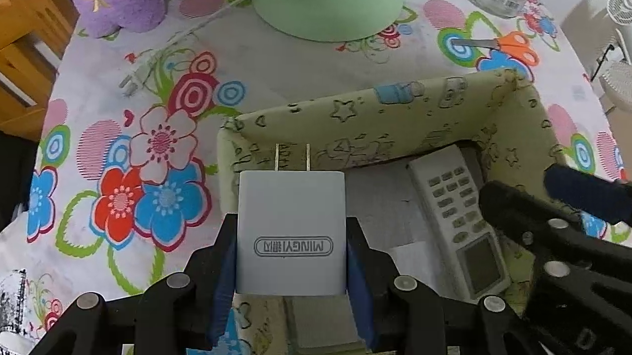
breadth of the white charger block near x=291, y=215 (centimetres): 3.7
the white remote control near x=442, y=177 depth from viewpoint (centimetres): 19.9
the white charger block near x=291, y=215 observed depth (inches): 4.1
